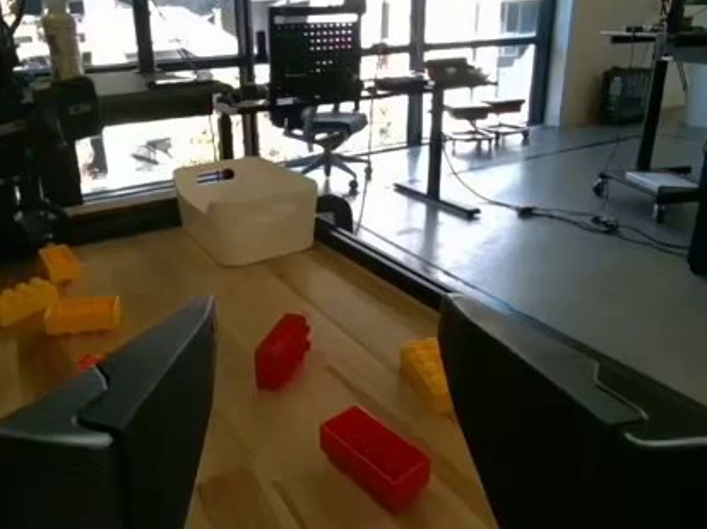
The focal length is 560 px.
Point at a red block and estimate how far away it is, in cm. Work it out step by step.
Location: (365, 449)
Endpoints: (330, 418), (418, 492)
Size in the image = √((418 - 330)² + (492 - 418)²) = 115 px
Actual size ≈ 6.7 cm
Distance from the camera = focal length × actual size / size in the image = 560 × 6.7 / 115 = 32.6 cm
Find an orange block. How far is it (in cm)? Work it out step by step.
Location: (76, 315)
Endpoints: (44, 317), (119, 313)
Size in the image = √((119 - 44)² + (317 - 313)²) = 75 px
Actual size ≈ 6.8 cm
Distance from the camera = focal length × actual size / size in the image = 560 × 6.8 / 75 = 50.8 cm
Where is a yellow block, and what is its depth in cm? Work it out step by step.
Location: (421, 365)
Endpoints: (415, 340), (432, 409)
Size in the image = √((432 - 415)² + (409 - 340)²) = 71 px
Actual size ≈ 5.6 cm
Distance from the camera = focal length × actual size / size in the image = 560 × 5.6 / 71 = 44.2 cm
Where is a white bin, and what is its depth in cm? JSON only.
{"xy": [247, 213], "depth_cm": 63.2}
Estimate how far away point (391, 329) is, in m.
0.506
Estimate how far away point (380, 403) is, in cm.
41.0
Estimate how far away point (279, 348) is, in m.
0.428
